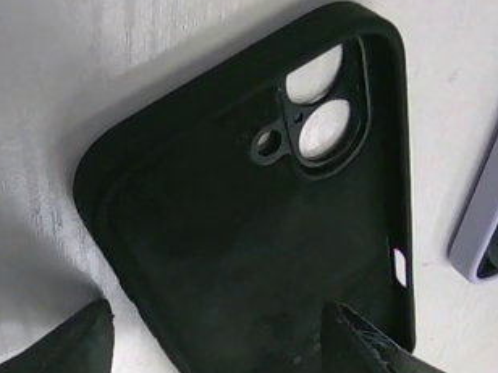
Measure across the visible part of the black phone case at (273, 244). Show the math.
Physical span ≈ 7.6 cm
Edges: (145, 321), (407, 166)
Span in the image = √((407 - 145)² + (321 - 166)²) = 304 px
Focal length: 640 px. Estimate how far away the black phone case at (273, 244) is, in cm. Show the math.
Distance = focal length · physical span / span in the image = 640 · 7.6 / 304 = 16.0 cm
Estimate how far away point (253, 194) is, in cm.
14.2
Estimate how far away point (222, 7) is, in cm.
11.4
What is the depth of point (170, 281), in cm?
14.6
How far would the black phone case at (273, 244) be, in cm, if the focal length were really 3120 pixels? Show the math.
Distance = focal length · physical span / span in the image = 3120 · 7.6 / 304 = 78.0 cm
